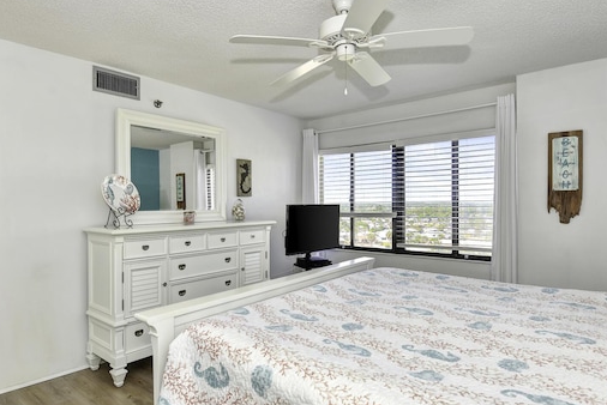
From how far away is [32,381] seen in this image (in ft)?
8.25

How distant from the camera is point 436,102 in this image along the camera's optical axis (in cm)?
395

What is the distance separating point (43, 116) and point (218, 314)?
2.02 m

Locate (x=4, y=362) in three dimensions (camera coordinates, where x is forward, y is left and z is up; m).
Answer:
(2.40, 2.02, -1.08)

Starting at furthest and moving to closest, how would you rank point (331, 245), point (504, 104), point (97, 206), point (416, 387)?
point (331, 245) → point (504, 104) → point (97, 206) → point (416, 387)

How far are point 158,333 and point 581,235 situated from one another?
325cm

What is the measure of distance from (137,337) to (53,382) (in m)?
0.65

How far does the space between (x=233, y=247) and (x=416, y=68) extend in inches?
86.8

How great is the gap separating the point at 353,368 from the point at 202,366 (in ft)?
2.08

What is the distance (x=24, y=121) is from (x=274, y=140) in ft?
8.46

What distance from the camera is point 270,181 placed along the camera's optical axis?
4.47m

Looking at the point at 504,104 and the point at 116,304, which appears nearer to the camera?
the point at 116,304

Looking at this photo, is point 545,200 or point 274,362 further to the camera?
point 545,200

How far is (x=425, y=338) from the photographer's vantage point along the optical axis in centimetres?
156

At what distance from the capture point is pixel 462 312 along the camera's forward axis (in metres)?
1.92

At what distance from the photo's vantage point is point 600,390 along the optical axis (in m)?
1.16

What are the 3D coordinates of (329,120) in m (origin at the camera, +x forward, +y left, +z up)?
(4.79, -0.32, 1.06)

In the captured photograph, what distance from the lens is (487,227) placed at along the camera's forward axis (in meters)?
3.68

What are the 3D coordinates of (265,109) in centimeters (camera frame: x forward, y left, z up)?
(439, 46, 110)

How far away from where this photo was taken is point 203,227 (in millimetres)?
3073

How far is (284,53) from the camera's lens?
107 inches

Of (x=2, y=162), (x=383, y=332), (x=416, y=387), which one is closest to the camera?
(x=416, y=387)

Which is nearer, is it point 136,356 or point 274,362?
point 274,362
